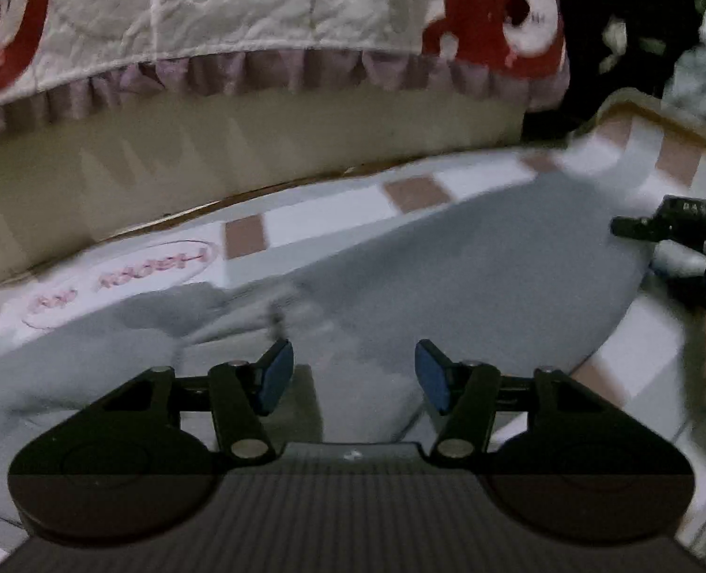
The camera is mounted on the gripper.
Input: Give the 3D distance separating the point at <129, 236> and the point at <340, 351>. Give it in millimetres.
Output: 301 mm
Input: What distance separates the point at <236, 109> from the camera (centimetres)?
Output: 33.3 cm
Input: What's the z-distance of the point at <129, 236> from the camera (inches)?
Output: 13.7 in
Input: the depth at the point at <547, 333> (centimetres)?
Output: 22.2 cm
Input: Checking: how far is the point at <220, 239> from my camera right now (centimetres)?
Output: 32.7 cm
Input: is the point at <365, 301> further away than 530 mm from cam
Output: No
